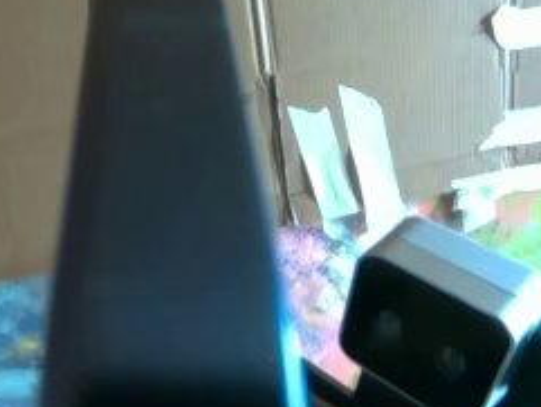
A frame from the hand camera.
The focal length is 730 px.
Guess how far the surface at <346, 347> is from the lens. I need it in meters. Number only. Answer: 0.216
Estimate depth: the surface at <308, 190>. I need it in meters. Number only. Answer: 1.069
Distance, the surface at <3, 275> to the surface at <389, 106>, in meters? Number only. Answer: 0.589
I want to know how far the surface at <3, 275> is from the camera. I need it in meters. Number only. Answer: 1.019
What's the camera depth reading for the surface at <497, 142>, in meters? Number only. Answer: 1.106
Where along the depth axis is the surface at <533, 14>, counting from the camera, in meters? Number only. Answer: 1.036
